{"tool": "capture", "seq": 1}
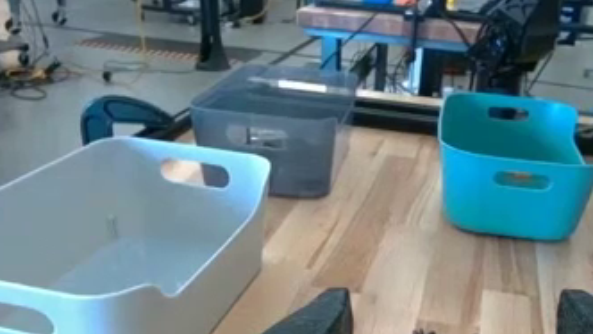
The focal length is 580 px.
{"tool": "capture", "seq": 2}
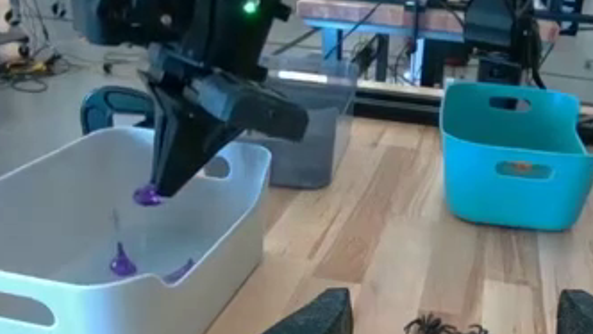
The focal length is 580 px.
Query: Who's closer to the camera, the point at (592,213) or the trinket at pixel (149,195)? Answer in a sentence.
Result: The nearer to the camera, of the point at (592,213) and the trinket at pixel (149,195), is the trinket at pixel (149,195).
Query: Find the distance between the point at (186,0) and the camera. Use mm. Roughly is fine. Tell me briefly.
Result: The point at (186,0) is at a depth of 356 millimeters.
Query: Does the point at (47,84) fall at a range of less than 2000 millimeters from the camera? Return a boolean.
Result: false
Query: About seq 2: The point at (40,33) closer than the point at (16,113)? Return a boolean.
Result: false
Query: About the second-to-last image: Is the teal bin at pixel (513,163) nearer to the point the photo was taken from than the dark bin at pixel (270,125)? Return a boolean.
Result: true
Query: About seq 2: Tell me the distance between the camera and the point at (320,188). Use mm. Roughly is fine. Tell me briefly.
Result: The depth of the point at (320,188) is 565 millimeters.
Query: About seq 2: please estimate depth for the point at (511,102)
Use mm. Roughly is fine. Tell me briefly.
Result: The point at (511,102) sits 645 millimeters from the camera.
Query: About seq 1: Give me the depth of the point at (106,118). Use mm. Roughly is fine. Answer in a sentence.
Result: The image puts the point at (106,118) at a depth of 687 millimeters.
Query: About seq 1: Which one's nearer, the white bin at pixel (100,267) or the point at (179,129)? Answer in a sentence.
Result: Between the point at (179,129) and the white bin at pixel (100,267), the nearer to the camera turns out to be the white bin at pixel (100,267).
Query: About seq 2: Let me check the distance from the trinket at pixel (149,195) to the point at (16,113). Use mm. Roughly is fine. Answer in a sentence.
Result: The Euclidean distance from the trinket at pixel (149,195) to the point at (16,113) measures 3409 millimeters.
